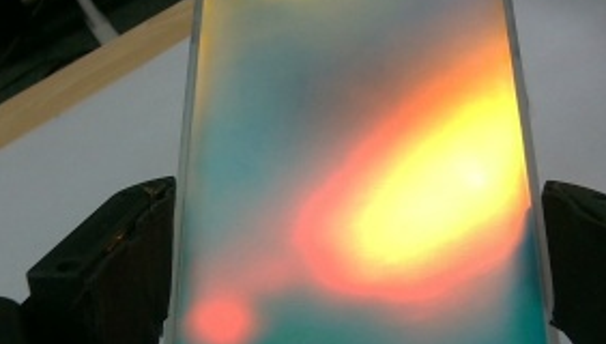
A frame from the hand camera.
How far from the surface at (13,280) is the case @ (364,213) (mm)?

289 millimetres.

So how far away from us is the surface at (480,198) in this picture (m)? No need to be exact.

0.08 metres.

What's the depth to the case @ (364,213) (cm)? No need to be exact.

8 centimetres.

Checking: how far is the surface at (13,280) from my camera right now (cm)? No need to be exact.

29 centimetres.

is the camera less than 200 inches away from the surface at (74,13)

Yes.

